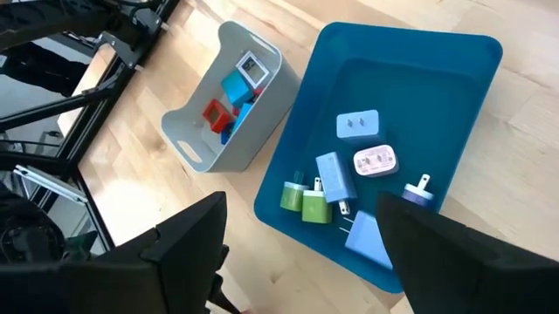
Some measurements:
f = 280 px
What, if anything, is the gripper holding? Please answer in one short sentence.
The gripper does not appear to be holding anything.

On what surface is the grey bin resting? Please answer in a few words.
On a light wooden surface

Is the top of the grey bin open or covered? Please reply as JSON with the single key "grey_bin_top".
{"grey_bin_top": "open"}

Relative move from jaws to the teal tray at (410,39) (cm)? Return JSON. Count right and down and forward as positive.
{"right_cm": 13.5, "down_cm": -6.5, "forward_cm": 23.9}

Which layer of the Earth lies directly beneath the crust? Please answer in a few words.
The mantle

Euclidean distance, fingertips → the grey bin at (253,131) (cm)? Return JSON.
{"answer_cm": 28.2}

